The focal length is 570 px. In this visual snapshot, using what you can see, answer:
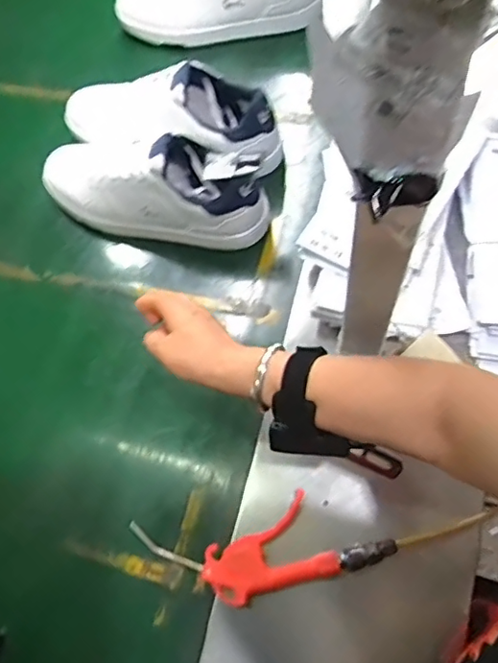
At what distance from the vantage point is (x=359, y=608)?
814 mm

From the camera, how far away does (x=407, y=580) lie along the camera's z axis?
75.7 cm

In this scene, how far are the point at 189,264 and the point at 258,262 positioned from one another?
0.303ft

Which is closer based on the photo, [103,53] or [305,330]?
[305,330]

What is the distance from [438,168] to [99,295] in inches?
20.26

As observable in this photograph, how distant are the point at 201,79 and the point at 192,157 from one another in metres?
0.110

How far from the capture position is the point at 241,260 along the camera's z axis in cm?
74.5

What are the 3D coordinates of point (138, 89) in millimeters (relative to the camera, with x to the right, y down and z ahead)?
(-144, -316, 754)

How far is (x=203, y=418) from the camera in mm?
676

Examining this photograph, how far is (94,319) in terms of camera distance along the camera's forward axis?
71.2 cm

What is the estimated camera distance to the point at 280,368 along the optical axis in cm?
44.4

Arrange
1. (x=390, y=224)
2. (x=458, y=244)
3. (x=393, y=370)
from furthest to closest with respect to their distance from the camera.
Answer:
(x=458, y=244), (x=393, y=370), (x=390, y=224)

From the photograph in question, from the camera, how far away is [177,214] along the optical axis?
692 millimetres

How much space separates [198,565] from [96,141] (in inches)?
20.88

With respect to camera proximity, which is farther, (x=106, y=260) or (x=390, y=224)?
(x=106, y=260)

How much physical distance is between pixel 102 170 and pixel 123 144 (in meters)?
0.041

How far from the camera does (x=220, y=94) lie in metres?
0.756

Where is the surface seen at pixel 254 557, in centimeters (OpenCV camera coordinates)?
(0.6, 22.1, 55.0)

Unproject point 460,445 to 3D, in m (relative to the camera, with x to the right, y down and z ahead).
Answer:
(0.134, 0.072, 0.359)

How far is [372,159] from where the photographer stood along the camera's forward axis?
29.7cm

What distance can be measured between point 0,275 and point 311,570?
0.533 meters

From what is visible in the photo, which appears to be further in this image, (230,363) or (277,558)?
(277,558)

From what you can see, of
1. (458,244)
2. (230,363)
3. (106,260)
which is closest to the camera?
(230,363)
